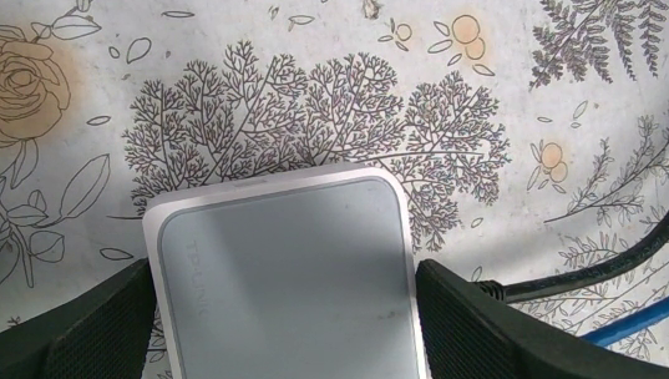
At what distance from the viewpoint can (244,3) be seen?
15.5 cm

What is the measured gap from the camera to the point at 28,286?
5.42 inches

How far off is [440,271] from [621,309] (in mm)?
138

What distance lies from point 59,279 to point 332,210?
0.08 metres

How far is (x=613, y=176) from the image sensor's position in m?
0.22

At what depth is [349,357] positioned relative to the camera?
0.486 feet

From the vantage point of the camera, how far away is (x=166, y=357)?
155mm

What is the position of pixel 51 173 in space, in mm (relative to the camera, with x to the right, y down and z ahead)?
(-76, -4, 138)

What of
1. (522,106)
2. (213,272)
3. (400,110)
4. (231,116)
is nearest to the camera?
(213,272)

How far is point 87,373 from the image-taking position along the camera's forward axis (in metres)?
0.10

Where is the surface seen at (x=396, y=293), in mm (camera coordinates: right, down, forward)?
(17, 29, 150)

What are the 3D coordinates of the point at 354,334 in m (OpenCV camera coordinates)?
(0.005, 0.040, 0.148)

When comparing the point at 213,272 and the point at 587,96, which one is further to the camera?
the point at 587,96

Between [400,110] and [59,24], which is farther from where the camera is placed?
[400,110]

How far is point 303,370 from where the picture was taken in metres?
0.14

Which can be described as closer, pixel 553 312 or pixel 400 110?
pixel 400 110

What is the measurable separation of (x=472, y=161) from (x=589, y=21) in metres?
0.07

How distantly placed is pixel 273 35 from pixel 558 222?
13.2cm

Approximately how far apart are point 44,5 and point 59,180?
4.5 centimetres

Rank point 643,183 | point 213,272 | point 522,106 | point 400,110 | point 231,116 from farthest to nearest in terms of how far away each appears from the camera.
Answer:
1. point 643,183
2. point 522,106
3. point 400,110
4. point 231,116
5. point 213,272

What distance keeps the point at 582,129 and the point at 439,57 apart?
7.1cm

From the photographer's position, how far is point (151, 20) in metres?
0.14

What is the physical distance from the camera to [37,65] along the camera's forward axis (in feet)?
0.44
